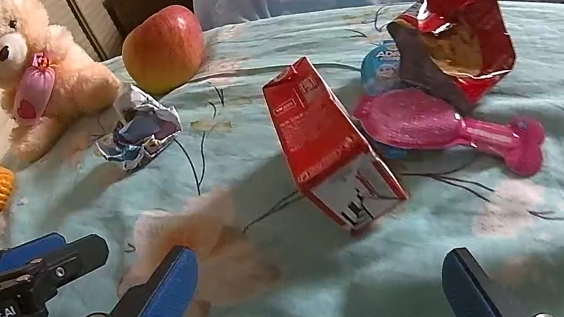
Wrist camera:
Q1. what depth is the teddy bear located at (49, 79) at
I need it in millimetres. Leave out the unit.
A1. 330

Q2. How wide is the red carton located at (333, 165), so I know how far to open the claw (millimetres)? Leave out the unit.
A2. 32

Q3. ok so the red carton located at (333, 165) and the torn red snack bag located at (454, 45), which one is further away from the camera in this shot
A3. torn red snack bag

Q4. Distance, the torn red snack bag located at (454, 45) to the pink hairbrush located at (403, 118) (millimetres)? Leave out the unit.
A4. 57

